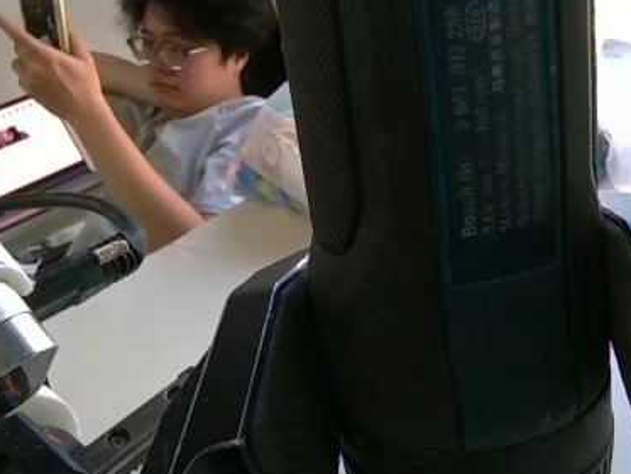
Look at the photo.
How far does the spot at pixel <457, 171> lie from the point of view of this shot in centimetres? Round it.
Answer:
6
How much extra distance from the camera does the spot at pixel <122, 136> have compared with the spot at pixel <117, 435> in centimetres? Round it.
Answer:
71
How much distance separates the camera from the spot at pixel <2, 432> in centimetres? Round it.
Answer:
16
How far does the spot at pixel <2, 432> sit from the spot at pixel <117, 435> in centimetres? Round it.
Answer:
3
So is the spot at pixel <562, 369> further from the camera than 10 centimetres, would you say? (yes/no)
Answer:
No.
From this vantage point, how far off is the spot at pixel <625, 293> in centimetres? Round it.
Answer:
7
